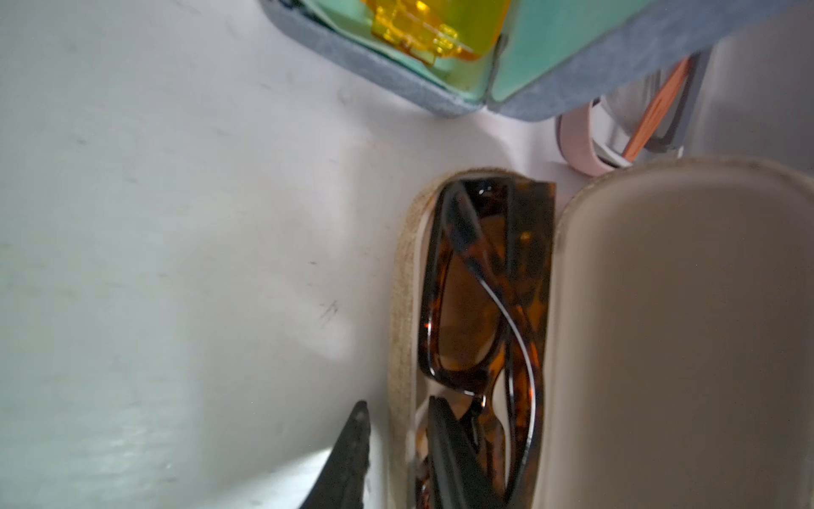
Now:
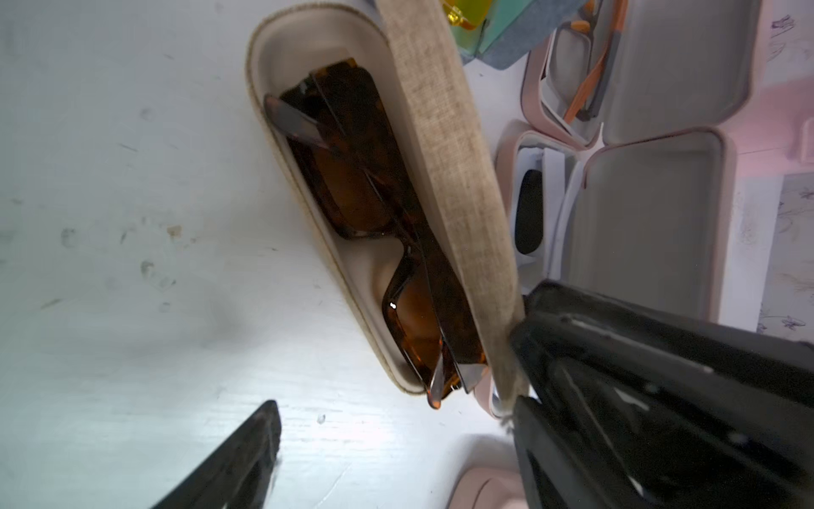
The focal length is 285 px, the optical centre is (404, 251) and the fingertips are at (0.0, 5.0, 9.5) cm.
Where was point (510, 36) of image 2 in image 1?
[552, 86]
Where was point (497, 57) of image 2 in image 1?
[525, 110]
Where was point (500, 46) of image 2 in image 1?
[531, 97]
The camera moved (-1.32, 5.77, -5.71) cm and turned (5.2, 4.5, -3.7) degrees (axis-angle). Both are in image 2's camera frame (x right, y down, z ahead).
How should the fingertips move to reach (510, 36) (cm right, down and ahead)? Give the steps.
Match in image 1: (552, 86)
Lens distortion: small, but non-square pixels can throw off triangulation
Depth ≈ 12.1 cm
Right of the camera ≈ 4.5 cm
Down from the camera ≈ -8.5 cm
From the fingertips = (right, down, depth) - fingertips = (4.5, -8.5, 12.1) - (0.0, 5.0, 9.5) = (4.5, -13.5, 2.6) cm
If I closed now, would that point be between the fingertips? no
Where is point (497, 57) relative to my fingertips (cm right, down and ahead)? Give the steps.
Match in image 1: (525, 110)
Lens distortion: small, but non-square pixels can throw off triangulation
Depth ≈ 13.4 cm
Right of the camera ≈ 4.4 cm
Down from the camera ≈ -8.6 cm
From the fingertips = (right, down, depth) - fingertips = (4.4, -8.6, 13.4) - (0.0, 5.0, 9.5) = (4.4, -13.6, 3.9) cm
If I closed now, would that point be between the fingertips? no
